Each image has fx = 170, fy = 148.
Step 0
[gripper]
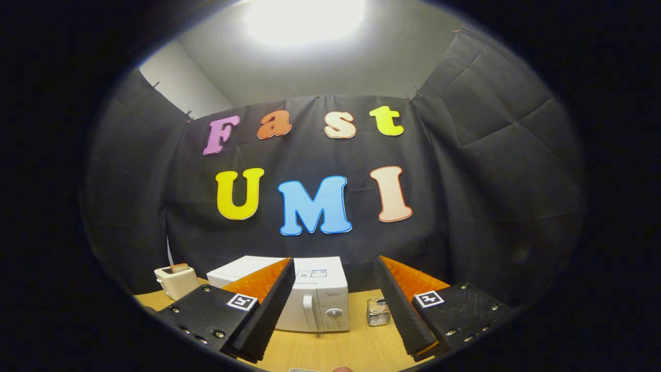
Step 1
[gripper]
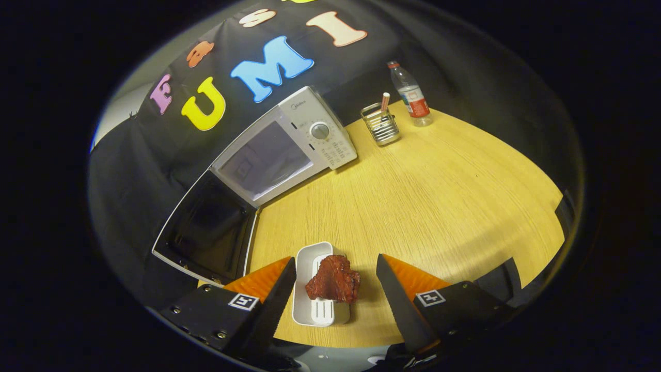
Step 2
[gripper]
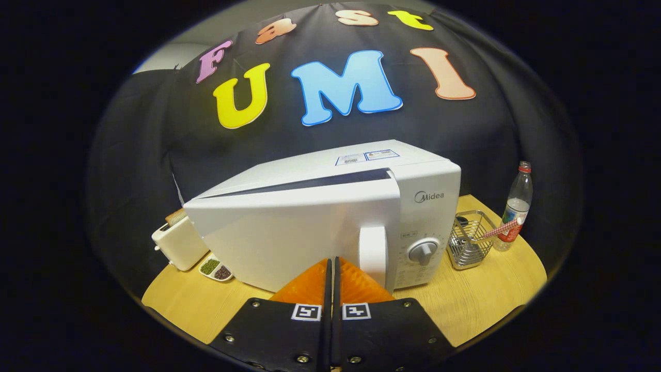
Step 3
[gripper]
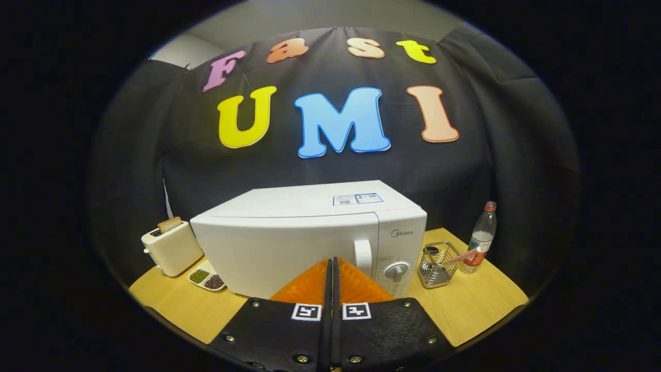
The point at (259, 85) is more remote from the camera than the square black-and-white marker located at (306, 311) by 0.523 m.
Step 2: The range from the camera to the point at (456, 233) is 0.263 m.
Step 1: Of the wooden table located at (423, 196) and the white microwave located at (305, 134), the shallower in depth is the wooden table.
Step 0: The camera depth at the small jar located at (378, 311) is 0.369 m.
